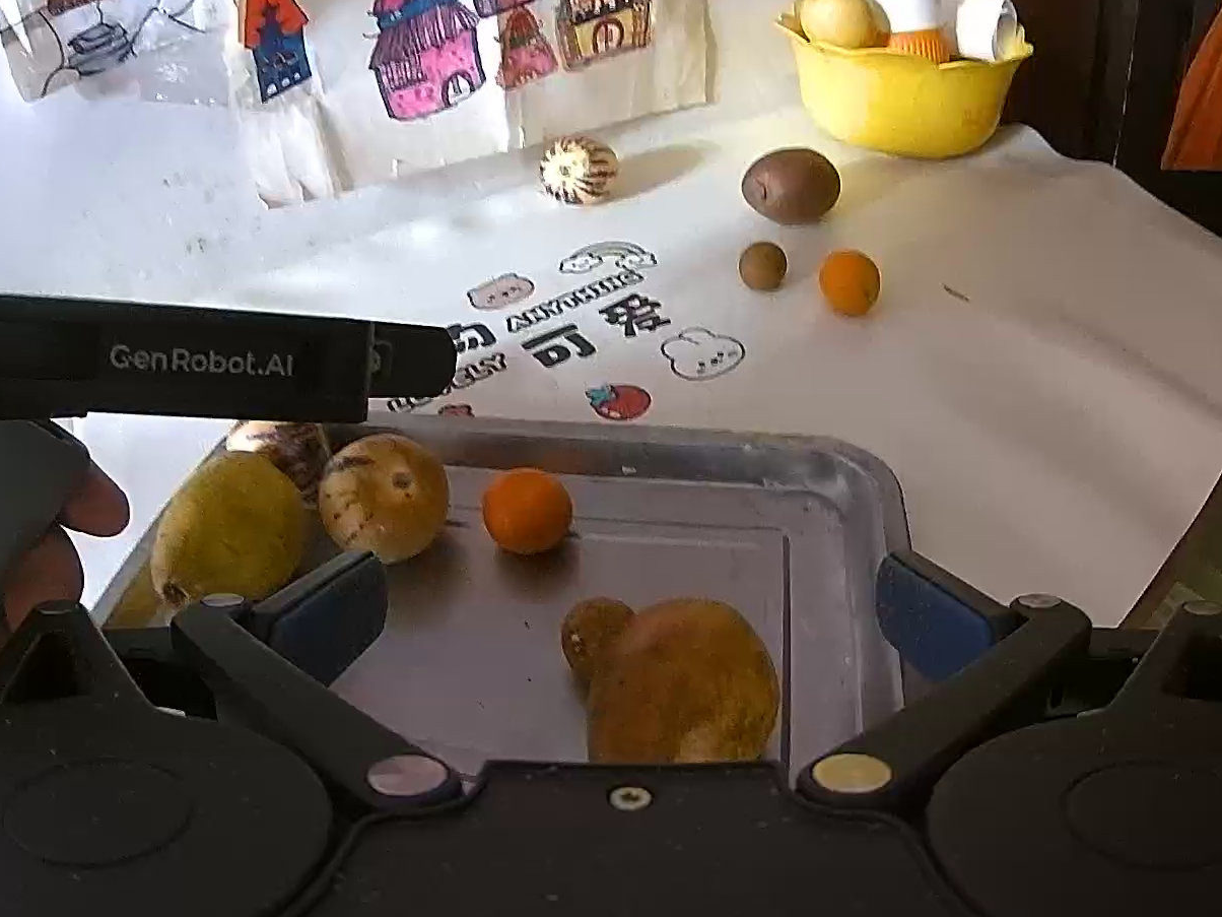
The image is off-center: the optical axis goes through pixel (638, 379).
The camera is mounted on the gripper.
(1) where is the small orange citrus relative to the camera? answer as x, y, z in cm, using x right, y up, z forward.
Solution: (-3.8, -4.9, 27.5)
